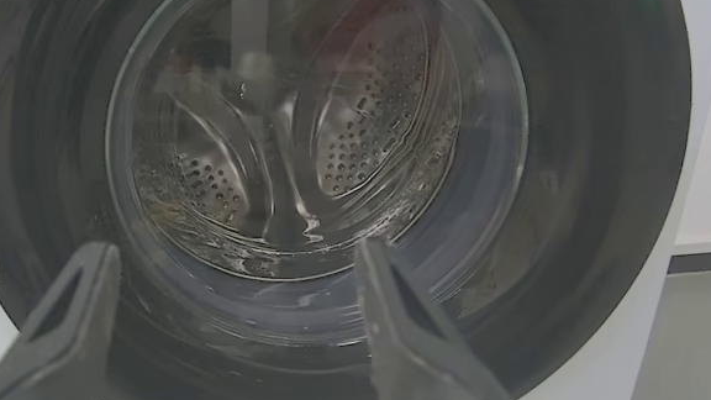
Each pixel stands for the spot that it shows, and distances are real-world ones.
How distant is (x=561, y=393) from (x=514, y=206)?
214 millimetres

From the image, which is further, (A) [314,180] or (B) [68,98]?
(A) [314,180]

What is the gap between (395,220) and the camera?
0.539m

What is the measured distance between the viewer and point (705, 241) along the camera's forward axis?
134.5cm

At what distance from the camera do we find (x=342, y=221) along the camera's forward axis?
0.530 meters

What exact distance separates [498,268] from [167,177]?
267 mm

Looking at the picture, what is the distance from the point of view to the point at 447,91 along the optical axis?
493 millimetres

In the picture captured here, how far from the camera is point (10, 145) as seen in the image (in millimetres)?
363

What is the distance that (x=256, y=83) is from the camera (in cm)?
46.1

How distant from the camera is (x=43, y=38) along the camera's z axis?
34.9cm

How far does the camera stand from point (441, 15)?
448mm

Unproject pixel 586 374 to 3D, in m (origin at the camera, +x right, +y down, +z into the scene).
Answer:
(0.208, 0.159, 0.582)

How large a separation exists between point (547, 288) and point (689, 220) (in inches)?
39.85

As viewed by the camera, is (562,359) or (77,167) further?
(562,359)

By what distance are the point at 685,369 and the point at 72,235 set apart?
1011 mm

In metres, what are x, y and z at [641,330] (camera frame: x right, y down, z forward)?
(0.250, 0.115, 0.574)

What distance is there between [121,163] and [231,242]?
0.397 feet

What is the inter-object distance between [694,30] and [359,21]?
0.239 m

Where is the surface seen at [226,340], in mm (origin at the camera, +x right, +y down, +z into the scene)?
(-102, 112, 475)

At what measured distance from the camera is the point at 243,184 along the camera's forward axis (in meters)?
0.494
